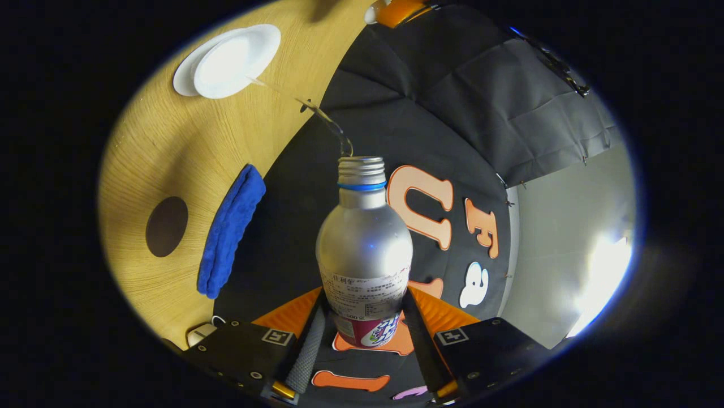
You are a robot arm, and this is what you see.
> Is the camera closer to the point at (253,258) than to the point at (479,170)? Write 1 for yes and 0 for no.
1
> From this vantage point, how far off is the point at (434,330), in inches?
It's 2.7 in away.
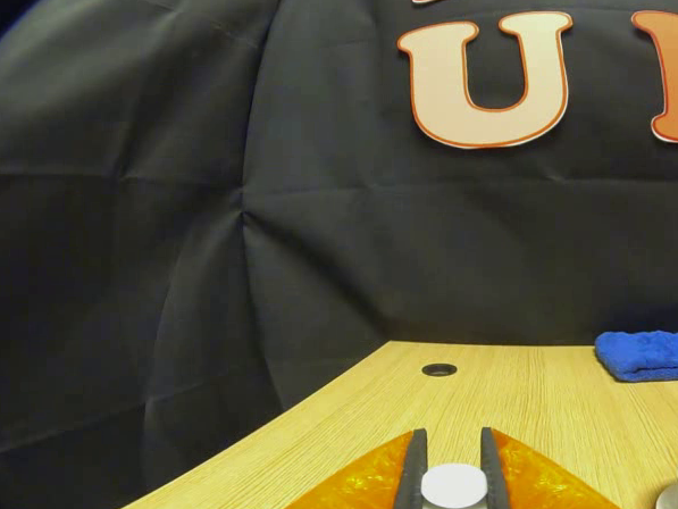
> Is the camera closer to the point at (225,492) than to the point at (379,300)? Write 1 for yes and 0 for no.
1
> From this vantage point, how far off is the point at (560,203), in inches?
It's 20.4 in away.
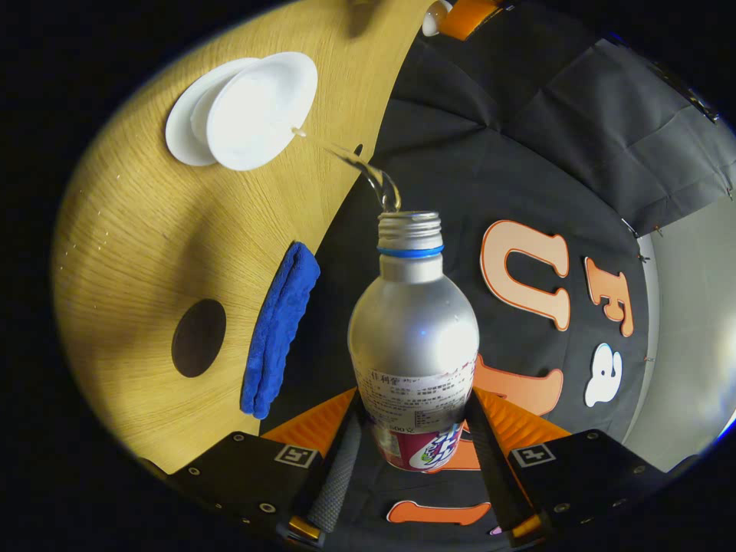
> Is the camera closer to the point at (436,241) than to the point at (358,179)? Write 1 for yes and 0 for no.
1
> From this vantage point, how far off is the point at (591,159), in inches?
It's 20.1 in away.
